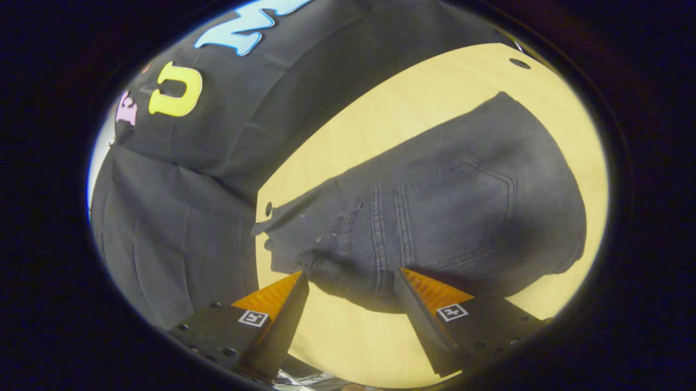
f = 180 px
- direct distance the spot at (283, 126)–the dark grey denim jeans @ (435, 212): 460 mm
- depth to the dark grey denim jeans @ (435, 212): 151 mm
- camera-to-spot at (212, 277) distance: 617 mm
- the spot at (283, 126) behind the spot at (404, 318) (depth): 276 mm
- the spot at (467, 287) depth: 102 mm
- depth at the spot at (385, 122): 255 mm
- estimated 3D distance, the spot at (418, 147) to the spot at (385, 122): 97 mm
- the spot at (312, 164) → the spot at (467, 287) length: 349 mm
